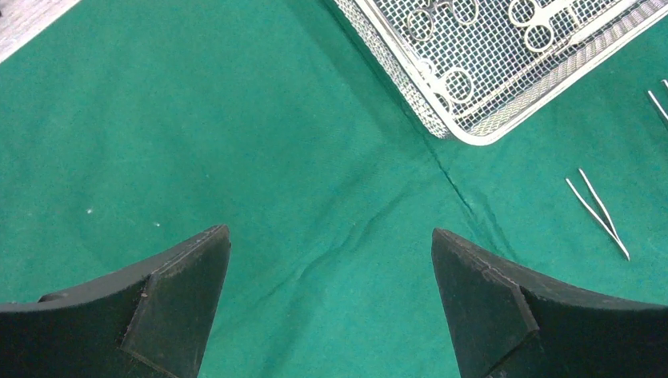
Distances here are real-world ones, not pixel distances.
Q1. I'd like to know the distance between pixel (234, 23) and pixel (66, 163).
A1. About 194mm.

Q2. Estimate, in the real 3D scene, the distance from pixel (580, 118) to pixel (610, 193).
A2. About 78mm.

Q3. Measure the straight-line distance from pixel (492, 229) to pixel (646, 244).
A3. About 154mm.

Q4. What's the distance from my viewpoint to pixel (234, 23)?
A4. About 304mm.

Q5. How far from the camera would you say pixel (57, 186) is?
A5. About 307mm.

